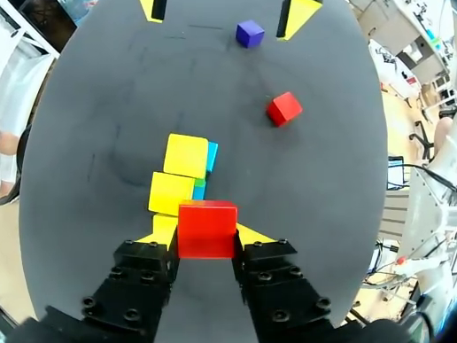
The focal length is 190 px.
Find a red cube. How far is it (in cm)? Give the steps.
Location: (206, 229)
Edges: (177, 229), (236, 229)
Size in pixels = 236 − 177 = 59 px
Physical size ≈ 3.2 cm
Depth = focal length × physical size / size in pixels = 190 × 3.2 / 59 = 10.3 cm
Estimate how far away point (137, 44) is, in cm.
26.0
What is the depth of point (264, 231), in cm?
21.7
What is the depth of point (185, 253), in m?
0.093
